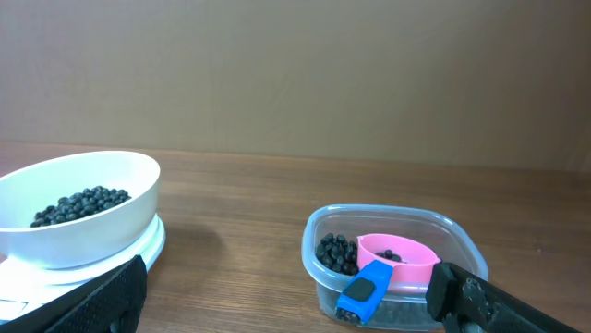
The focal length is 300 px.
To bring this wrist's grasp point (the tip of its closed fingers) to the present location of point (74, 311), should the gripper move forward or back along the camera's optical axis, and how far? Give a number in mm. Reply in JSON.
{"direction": "back", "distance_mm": 30}

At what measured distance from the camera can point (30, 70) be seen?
61.6cm

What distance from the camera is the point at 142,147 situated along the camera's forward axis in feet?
2.193

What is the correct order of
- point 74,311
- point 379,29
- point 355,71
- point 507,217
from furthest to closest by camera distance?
point 355,71, point 379,29, point 507,217, point 74,311

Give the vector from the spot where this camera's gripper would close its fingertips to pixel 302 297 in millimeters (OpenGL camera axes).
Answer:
(11, -103, -219)

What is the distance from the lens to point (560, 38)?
1.640 feet

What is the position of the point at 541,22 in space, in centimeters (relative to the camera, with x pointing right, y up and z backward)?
(41.4, 23.8, -49.3)

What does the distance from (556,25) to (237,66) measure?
0.549 m

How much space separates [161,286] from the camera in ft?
1.057

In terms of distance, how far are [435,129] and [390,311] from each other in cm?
43.3

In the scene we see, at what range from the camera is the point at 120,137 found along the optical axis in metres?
0.665

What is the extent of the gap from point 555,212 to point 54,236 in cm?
65.2

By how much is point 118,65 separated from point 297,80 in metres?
0.360

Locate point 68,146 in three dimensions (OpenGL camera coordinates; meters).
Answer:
(-0.505, 0.044, -0.670)

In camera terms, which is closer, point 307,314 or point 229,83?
point 307,314

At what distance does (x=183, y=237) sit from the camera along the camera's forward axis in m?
0.395

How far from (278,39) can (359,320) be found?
0.490 metres

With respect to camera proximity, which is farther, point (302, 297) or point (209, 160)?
point (209, 160)

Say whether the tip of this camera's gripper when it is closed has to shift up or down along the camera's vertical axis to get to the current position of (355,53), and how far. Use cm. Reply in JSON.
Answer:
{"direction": "up", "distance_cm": 23.9}

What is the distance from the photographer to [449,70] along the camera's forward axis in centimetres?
53.9

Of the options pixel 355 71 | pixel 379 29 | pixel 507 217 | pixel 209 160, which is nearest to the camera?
pixel 507 217

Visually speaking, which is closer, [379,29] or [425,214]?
[425,214]

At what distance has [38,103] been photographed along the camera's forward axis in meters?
0.646

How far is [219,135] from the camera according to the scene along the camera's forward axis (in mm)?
639

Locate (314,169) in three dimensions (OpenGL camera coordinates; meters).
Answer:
(0.043, -0.007, -0.585)

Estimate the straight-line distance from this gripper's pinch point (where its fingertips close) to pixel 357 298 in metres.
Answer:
0.124

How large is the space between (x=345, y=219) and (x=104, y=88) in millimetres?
575
